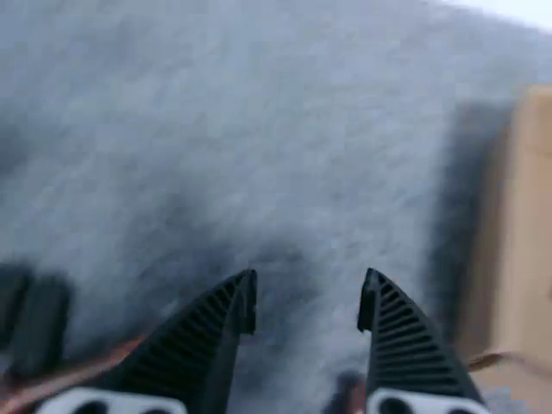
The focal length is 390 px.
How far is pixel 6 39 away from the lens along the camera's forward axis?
27.8cm

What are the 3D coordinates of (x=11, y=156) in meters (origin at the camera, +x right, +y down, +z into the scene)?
(-0.153, -0.028, 0.217)

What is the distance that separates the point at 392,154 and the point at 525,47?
163 millimetres

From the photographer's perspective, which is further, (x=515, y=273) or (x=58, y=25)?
(x=58, y=25)

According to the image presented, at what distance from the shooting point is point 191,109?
0.244 metres

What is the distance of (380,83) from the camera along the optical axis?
26.6cm

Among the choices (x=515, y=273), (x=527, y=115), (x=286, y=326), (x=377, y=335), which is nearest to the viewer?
(x=377, y=335)

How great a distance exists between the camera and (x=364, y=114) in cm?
24.8

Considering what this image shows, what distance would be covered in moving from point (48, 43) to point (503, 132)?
30.3 cm

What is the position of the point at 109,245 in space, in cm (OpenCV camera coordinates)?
(-8.5, 1.8, 18.9)

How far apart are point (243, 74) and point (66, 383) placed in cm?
20.4

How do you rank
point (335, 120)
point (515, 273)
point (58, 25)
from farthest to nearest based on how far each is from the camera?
point (58, 25), point (335, 120), point (515, 273)

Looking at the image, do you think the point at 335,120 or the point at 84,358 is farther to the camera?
the point at 335,120

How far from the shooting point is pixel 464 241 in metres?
0.198

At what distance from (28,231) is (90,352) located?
0.239 feet

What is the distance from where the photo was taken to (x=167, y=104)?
0.805ft

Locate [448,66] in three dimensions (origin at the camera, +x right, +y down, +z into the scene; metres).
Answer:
(0.115, -0.100, 0.278)

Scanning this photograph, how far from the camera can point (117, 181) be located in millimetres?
211

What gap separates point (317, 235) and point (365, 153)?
6.4 centimetres

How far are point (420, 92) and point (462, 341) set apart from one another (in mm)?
167

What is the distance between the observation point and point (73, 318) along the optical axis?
16.9cm

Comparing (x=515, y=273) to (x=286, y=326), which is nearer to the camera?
(x=515, y=273)

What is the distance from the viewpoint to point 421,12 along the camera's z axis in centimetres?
31.6
